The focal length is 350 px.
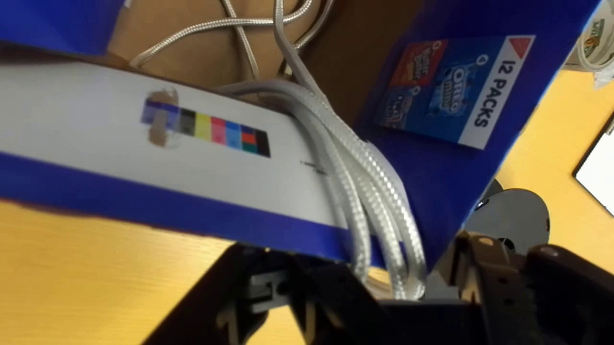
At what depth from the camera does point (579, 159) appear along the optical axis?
534mm

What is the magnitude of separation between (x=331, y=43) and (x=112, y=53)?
0.16 metres

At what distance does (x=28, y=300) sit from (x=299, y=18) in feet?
1.08

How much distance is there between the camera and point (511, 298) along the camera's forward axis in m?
0.09

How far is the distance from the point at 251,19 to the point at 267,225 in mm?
233

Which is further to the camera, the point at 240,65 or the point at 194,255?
the point at 194,255

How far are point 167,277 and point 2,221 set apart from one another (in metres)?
0.14

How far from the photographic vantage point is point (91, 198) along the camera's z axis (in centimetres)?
7.9

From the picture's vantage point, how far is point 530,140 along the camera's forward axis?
47.5 centimetres

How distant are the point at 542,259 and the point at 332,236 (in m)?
0.07

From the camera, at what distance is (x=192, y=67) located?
28.3 centimetres

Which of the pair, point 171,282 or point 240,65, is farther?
point 171,282

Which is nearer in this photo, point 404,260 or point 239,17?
point 404,260

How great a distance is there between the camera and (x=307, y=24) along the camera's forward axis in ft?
0.99

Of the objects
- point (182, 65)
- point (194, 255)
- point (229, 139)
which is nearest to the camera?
point (229, 139)

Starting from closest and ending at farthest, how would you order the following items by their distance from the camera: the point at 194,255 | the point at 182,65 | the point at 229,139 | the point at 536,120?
1. the point at 229,139
2. the point at 182,65
3. the point at 194,255
4. the point at 536,120

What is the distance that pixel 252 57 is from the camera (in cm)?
29.5

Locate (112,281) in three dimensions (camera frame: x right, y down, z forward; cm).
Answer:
(-17.8, 9.7, 32.0)

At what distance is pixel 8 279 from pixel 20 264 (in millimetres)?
16

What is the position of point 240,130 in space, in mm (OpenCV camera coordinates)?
(-23, -15, 117)

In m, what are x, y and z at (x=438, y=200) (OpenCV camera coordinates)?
(0.046, 0.009, 0.125)

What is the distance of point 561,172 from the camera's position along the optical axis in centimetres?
52.7

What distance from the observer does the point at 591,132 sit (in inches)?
20.59
